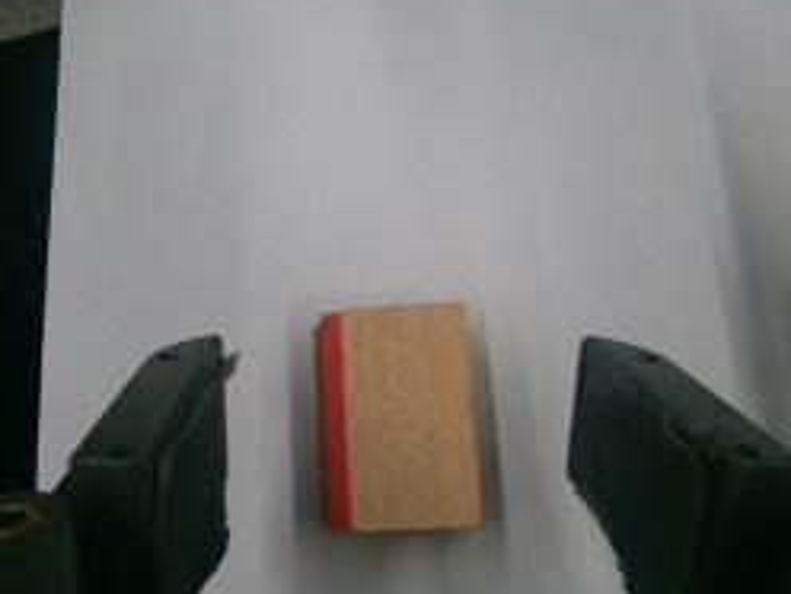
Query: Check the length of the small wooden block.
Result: 3.4 cm
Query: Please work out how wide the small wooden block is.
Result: 2.4 cm
